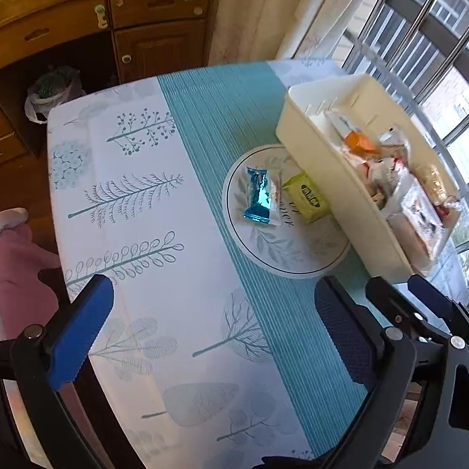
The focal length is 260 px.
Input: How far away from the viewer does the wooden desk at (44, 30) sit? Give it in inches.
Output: Around 21.8 in
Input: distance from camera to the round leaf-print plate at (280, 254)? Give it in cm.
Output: Around 32.6 cm
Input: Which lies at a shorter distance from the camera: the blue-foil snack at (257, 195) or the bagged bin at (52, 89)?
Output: The blue-foil snack
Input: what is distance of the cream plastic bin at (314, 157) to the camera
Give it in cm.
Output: Around 33.3 cm
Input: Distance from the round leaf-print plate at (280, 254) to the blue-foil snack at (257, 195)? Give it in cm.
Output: Around 8.3 cm
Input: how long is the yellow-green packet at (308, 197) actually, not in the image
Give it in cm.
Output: Around 7.3 cm
